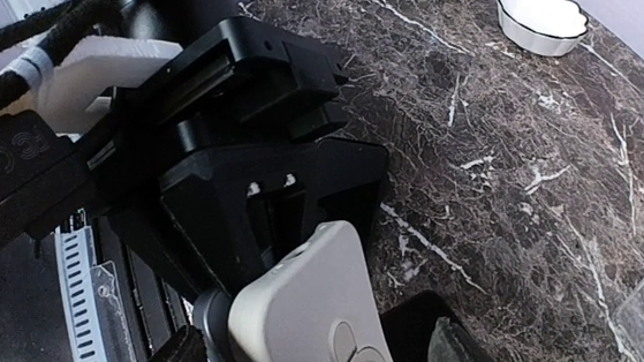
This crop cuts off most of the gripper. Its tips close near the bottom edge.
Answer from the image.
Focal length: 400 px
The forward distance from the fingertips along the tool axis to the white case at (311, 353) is 1cm.
